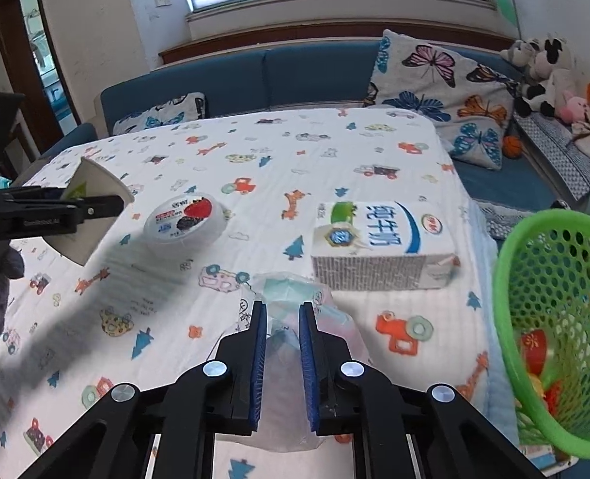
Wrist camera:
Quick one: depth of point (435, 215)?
Around 22.1 centimeters.
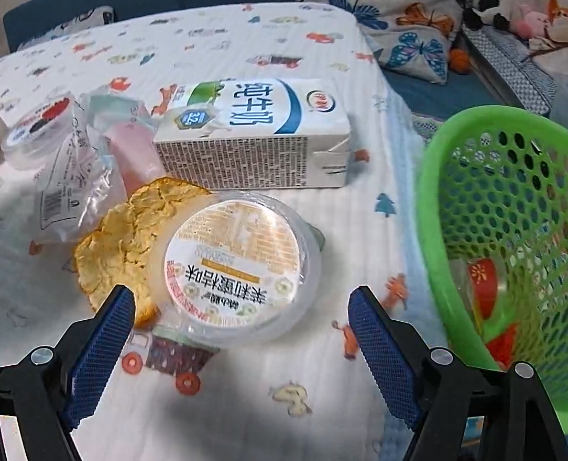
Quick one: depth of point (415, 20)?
Around 83.6 centimeters.
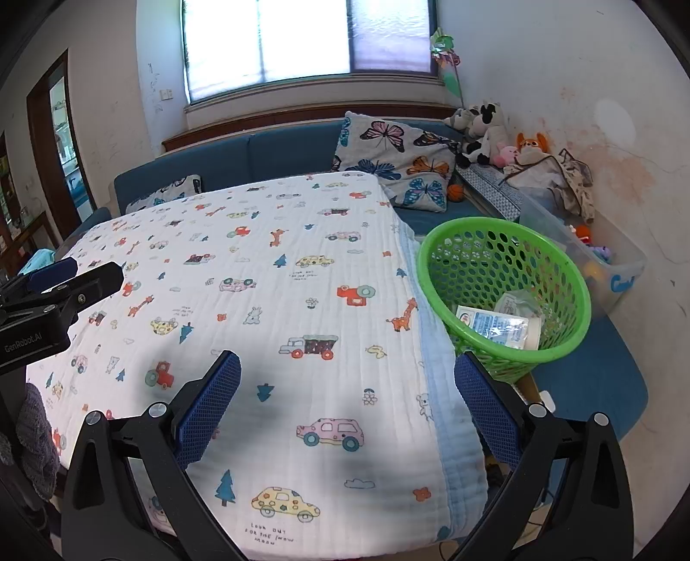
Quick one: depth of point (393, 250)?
Around 35.7 centimeters.
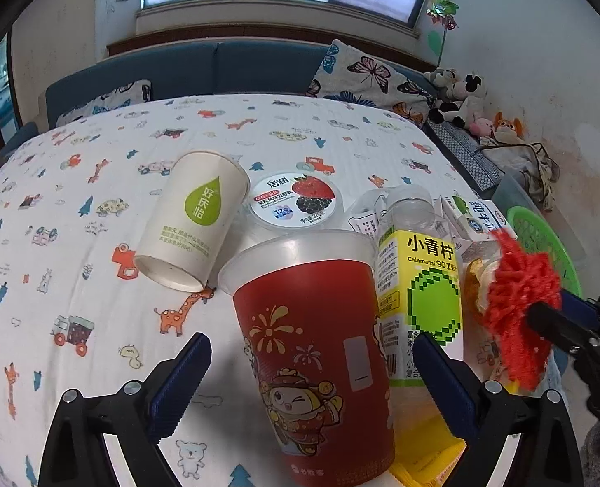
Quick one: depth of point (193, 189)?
Around 14.9 centimeters.
